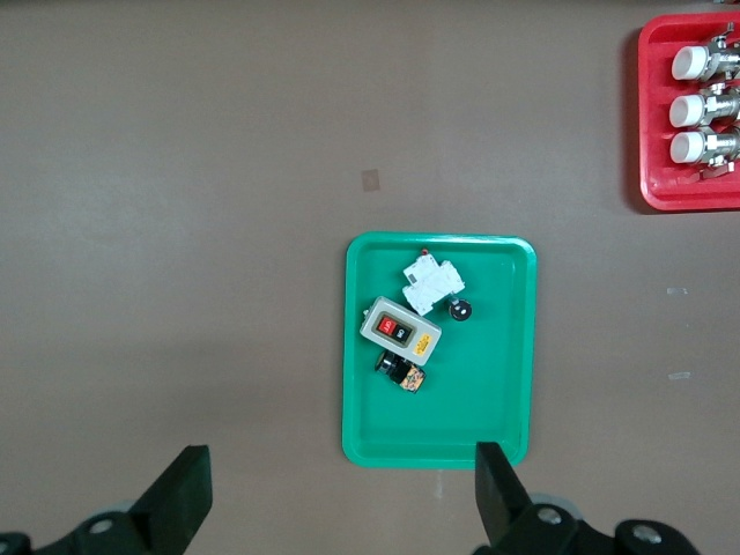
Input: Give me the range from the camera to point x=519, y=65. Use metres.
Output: about 0.622m
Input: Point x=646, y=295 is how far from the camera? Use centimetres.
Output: about 64.7cm
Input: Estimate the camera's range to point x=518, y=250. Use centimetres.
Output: about 62.3cm
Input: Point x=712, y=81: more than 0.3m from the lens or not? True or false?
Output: true
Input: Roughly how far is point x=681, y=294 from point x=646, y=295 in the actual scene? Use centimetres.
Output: about 5.2cm
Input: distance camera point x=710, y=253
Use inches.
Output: about 25.4in
